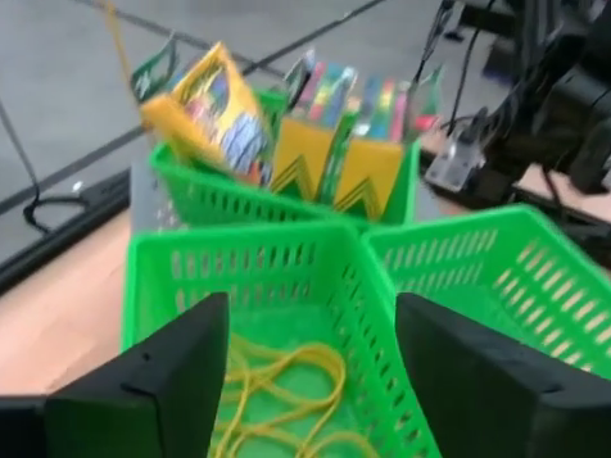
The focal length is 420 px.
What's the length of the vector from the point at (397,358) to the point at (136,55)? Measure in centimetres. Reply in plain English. Straight-line distance, the point at (397,358) to the point at (136,55): 299.3 cm.
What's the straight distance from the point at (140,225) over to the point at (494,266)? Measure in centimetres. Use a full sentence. Between the point at (140,225) and the point at (494,266), the distance is 22.8 cm.
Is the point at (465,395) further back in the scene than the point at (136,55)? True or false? False.
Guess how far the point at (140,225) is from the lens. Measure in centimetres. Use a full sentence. The range from the camera to the point at (140,225) is 27.2 cm.
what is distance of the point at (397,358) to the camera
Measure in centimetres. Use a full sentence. Looking through the camera, the point at (397,358) is about 17.8 cm away.
